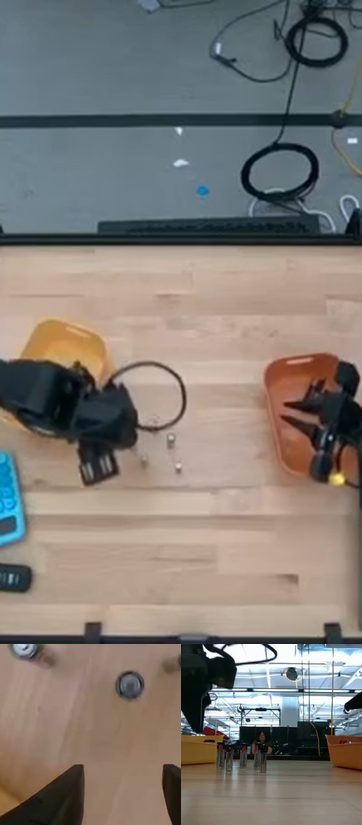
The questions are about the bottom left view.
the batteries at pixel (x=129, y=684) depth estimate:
4.7 in.
